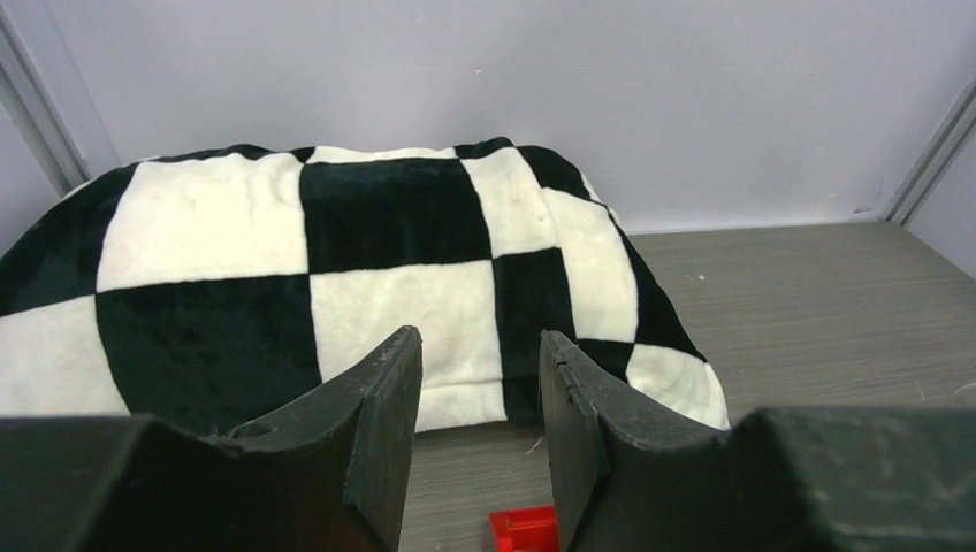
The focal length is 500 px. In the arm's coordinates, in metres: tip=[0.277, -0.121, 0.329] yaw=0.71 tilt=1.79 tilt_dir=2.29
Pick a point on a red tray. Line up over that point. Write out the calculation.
Red tray: pixel (523, 528)
Where the gripper would land: below the image
Offset right in the image ~ 0.043 m
Offset up in the image ~ 0.074 m
Image right, in the arm's axes = (cos(yaw), sin(yaw)) = (cos(0.71), sin(0.71)) = (0.758, 0.652)
Image up, in the arm's axes = (-sin(yaw), cos(yaw)) = (-0.652, 0.758)
Move = offset right * image right + offset up * image up = 0.043 * (0.758, 0.652) + 0.074 * (-0.652, 0.758) = (-0.016, 0.084) m
Target = tip + move = (0.277, -0.121) + (-0.016, 0.084) = (0.261, -0.037) m
Length of the move = sqrt((-0.016)**2 + 0.084**2) = 0.086 m
Lined up already (within 0.02 m)? 0.086 >= 0.02, so no
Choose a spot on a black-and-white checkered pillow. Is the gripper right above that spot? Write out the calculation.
Black-and-white checkered pillow: pixel (225, 269)
Where the gripper would land: below the image
Offset right in the image ~ -0.188 m
Offset up in the image ~ 0.194 m
Image right, in the arm's axes = (cos(yaw), sin(yaw)) = (cos(0.71), sin(0.71)) = (0.758, 0.652)
Image up, in the arm's axes = (-sin(yaw), cos(yaw)) = (-0.652, 0.758)
Move = offset right * image right + offset up * image up = -0.188 * (0.758, 0.652) + 0.194 * (-0.652, 0.758) = (-0.269, 0.024) m
Target = tip + move = (0.277, -0.121) + (-0.269, 0.024) = (0.008, -0.097) m
Length of the move = sqrt((-0.269)**2 + 0.024**2) = 0.270 m
Lined up (within 0.02 m)? 0.270 >= 0.02, so no
